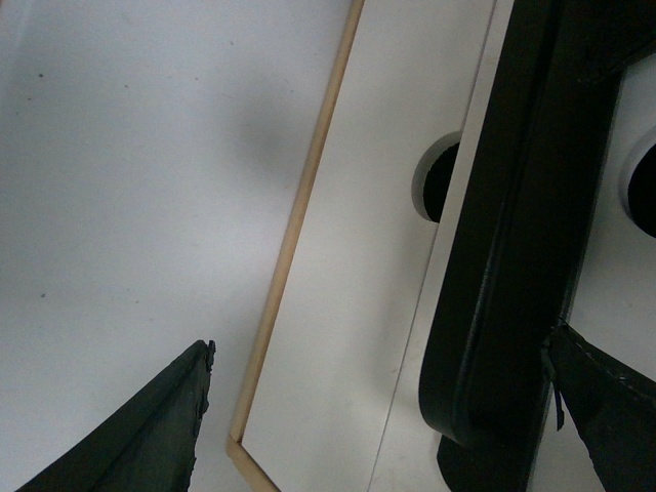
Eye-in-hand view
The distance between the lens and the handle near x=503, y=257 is 106 mm.
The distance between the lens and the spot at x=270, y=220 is 266 mm.
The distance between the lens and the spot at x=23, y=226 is 190 mm.
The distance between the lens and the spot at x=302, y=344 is 222 mm.
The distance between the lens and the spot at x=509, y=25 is 121 mm.
